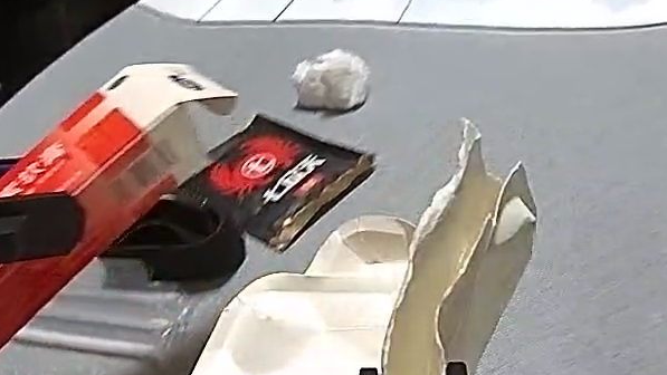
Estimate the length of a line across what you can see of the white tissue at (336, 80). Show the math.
Actual size ≈ 4.3 cm
Edge pixels: (294, 80), (368, 80)
Size in the image = 368 - 294 = 74 px
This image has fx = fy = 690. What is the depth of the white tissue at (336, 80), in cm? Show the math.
Depth = focal length · actual size / size in the image = 690 · 4.3 / 74 = 40.1 cm
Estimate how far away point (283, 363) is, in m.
0.189
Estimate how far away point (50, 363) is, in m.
0.264
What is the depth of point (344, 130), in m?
0.377
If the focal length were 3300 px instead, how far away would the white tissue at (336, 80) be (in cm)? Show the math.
Depth = focal length · actual size / size in the image = 3300 · 4.3 / 74 = 191.8 cm
